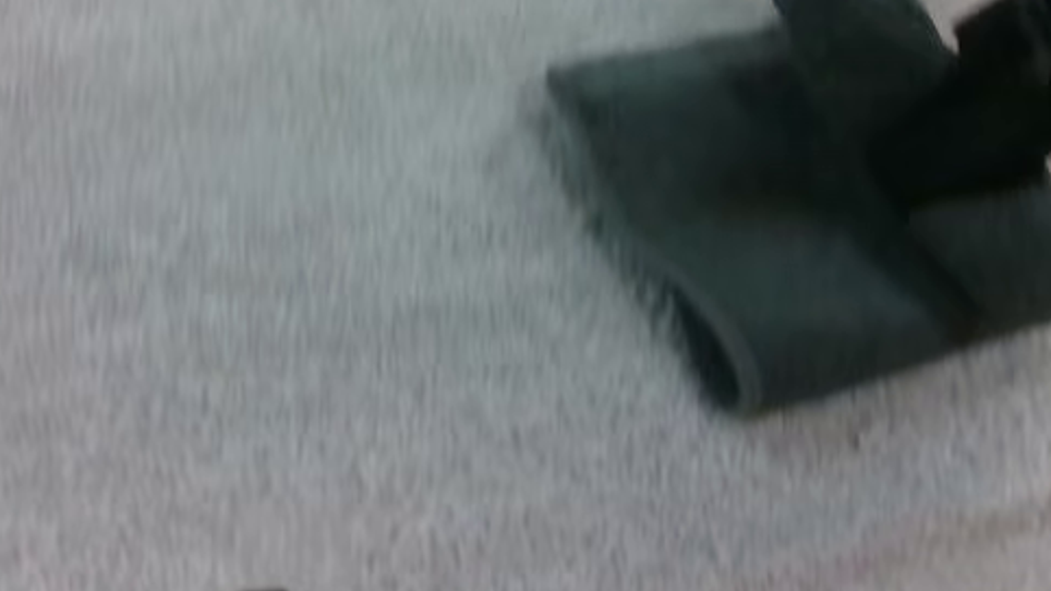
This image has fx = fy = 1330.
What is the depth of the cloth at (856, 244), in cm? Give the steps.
True size ≈ 12.9 cm
Edges: (723, 37), (930, 358)
Size in the image = √((930 − 723)² + (358 − 37)²) = 382 px
Distance from the camera = focal length × true size / size in the image = 1330 × 12.9 / 382 = 44.9 cm
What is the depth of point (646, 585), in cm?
33.5
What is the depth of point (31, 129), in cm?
34.1
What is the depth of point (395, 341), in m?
0.35
